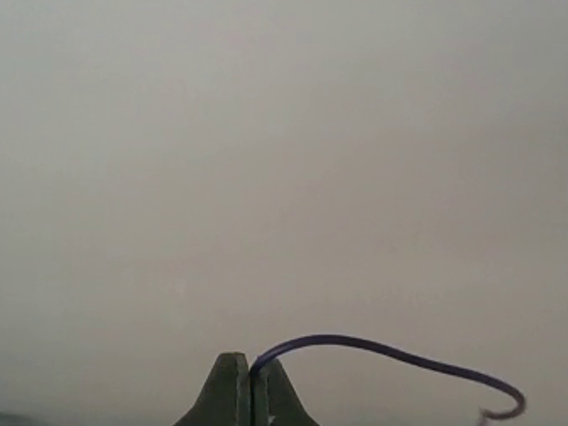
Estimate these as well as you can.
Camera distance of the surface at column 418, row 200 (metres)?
Around 0.512 metres.

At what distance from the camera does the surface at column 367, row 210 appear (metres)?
Around 0.530 metres.

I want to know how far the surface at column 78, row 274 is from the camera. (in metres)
Around 0.677 metres.

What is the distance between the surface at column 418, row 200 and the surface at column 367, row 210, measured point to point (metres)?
Around 0.041 metres.

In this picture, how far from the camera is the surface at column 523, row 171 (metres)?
Around 0.475 metres.

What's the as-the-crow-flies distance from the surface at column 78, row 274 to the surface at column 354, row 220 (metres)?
Around 0.305 metres.

